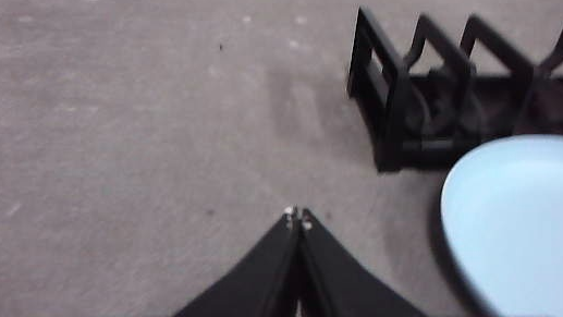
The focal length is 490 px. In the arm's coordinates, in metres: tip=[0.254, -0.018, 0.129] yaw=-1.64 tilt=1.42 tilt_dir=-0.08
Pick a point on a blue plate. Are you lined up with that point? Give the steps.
Blue plate: at (551, 235)
Where the gripper would land if it went straight down: below the picture
Gap right in the picture ~ 0.172 m
Gap up in the picture ~ 0.141 m
Picture right, in the arm's axes = (cos(yaw), sin(yaw)) = (cos(-1.64), sin(-1.64)) = (-0.069, -0.998)
Picture up, in the arm's axes = (-sin(yaw), cos(yaw)) = (0.998, -0.069)
Move = gap right * picture right + gap up * picture up = 0.172 * (-0.069, -0.998) + 0.141 * (0.998, -0.069) = (0.129, -0.181) m
Goal = tip + move = (0.254, -0.018) + (0.129, -0.181) = (0.383, -0.199) m
Distance to move = sqrt(0.129**2 + (-0.181)**2) = 0.222 m
Lined up (within 0.02 m)? 0.222 >= 0.02, so no
